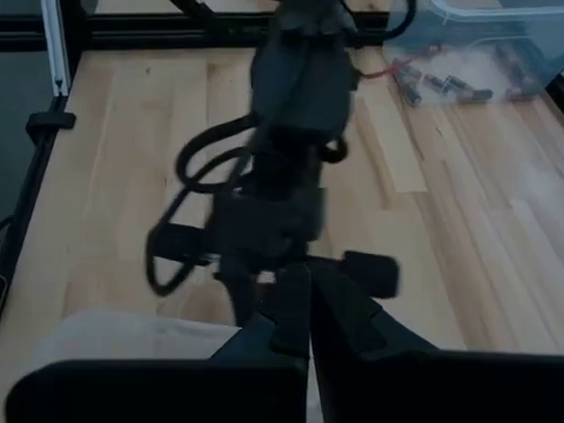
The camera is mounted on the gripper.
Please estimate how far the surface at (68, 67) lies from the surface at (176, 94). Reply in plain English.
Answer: I get 16.7 centimetres.
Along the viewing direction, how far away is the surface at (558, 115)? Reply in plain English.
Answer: The depth is 57.7 centimetres.
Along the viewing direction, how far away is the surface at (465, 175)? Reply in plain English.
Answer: The camera is 49.8 centimetres from the surface at (465, 175).
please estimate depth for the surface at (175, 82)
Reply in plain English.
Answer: It's about 56.0 centimetres away.
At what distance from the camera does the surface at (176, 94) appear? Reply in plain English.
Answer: It's 54.6 centimetres away.
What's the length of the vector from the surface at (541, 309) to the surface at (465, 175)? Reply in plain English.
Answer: Around 17.9 centimetres.
